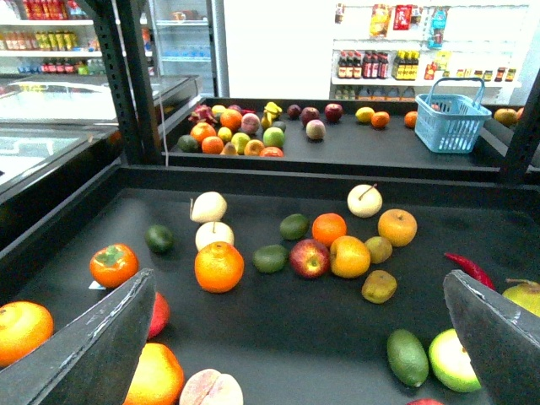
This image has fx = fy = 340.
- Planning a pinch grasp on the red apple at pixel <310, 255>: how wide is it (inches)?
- About 3.1 in across.
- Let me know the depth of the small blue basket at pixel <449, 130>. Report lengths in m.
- Estimated at 1.355 m.
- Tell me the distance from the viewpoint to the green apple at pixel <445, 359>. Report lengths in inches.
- Close to 19.3 in.
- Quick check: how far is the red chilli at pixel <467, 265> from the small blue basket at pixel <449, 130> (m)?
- 0.844 m or so.
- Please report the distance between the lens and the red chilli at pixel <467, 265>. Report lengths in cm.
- The camera is 70.0 cm from the red chilli at pixel <467, 265>.
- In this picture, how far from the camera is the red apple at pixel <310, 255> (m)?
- I'd say 0.668 m.
